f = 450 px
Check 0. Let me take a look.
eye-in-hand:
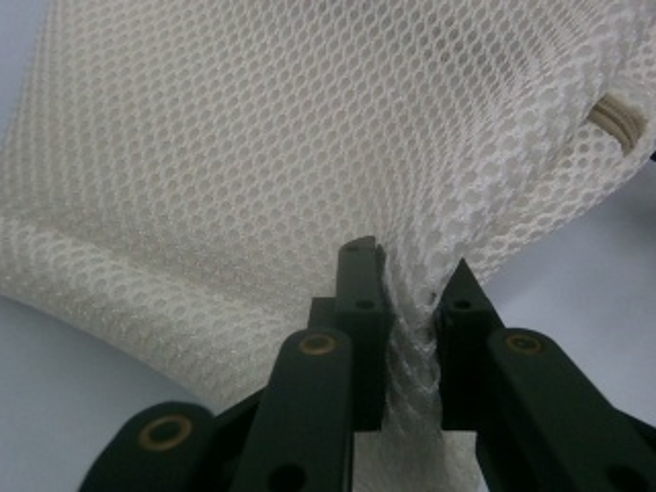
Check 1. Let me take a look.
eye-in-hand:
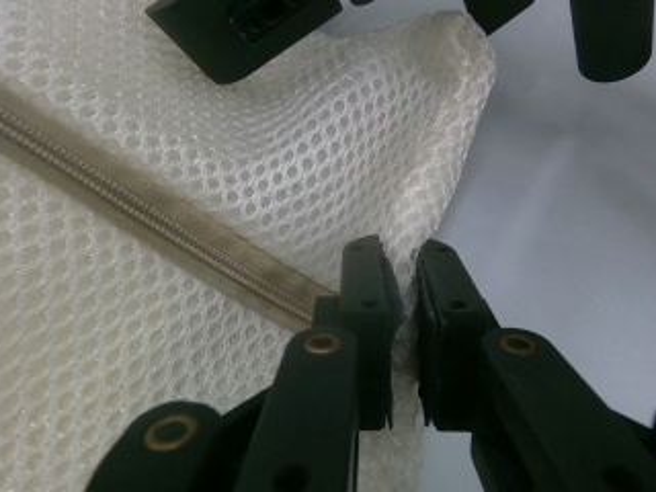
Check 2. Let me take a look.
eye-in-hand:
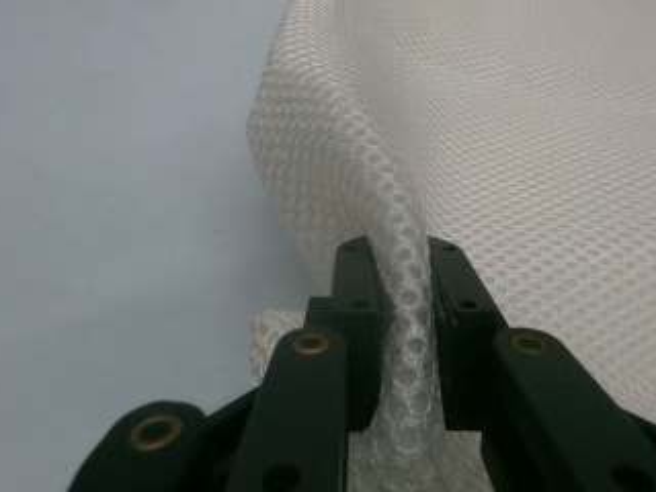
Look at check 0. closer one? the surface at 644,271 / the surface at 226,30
The surface at 226,30.
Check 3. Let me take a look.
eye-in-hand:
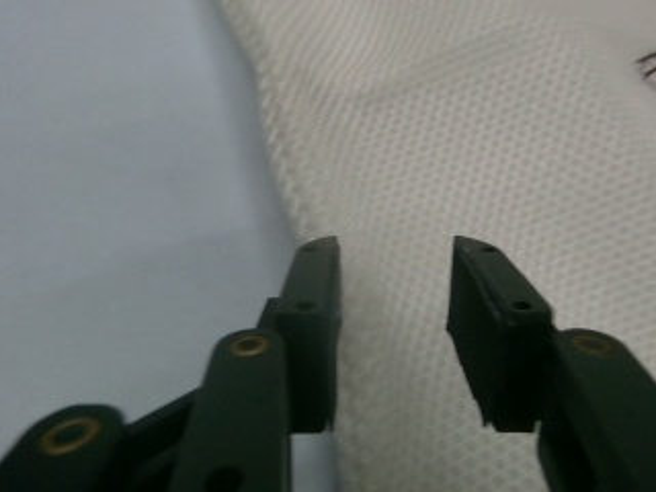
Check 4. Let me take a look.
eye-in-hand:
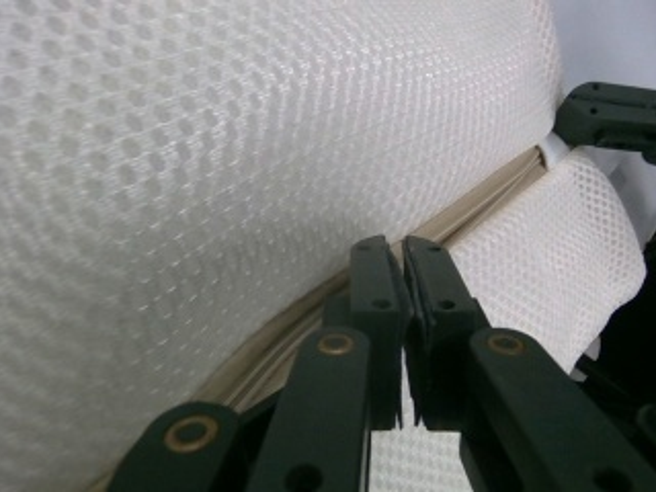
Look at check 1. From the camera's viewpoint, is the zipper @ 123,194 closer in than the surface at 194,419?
No.
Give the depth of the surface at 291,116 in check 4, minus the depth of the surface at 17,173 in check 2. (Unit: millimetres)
-41 mm.
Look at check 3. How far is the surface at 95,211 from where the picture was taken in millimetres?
Around 144 mm.
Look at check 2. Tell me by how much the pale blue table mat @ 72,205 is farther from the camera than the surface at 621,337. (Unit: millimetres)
Around 26 mm.
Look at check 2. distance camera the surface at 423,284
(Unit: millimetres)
Around 85 mm.
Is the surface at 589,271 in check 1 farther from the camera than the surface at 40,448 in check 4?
Yes.
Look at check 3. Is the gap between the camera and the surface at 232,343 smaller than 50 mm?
No.
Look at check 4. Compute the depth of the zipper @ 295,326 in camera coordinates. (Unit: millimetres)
Around 108 mm.
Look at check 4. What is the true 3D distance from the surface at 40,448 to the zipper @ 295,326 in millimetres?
Around 56 mm.
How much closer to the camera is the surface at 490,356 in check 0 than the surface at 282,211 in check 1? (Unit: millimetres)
66 mm.
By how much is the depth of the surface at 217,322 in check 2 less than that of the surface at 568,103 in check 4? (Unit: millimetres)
49 mm.
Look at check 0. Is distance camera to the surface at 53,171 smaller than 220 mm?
Yes.
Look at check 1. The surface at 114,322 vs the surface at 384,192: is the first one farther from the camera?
No.
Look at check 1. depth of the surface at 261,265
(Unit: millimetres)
Around 131 mm.
